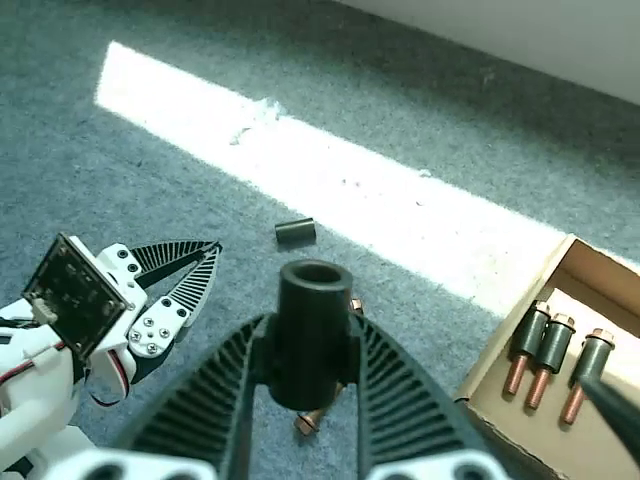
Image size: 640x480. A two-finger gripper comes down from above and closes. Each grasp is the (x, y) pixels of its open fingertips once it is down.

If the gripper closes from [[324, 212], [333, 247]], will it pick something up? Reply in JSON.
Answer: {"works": false, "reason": "misses"}

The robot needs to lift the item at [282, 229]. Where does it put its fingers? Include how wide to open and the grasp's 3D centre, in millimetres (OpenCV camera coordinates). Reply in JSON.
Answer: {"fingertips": [[294, 216], [298, 252]], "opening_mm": 36, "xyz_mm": [-31, -6, 402]}

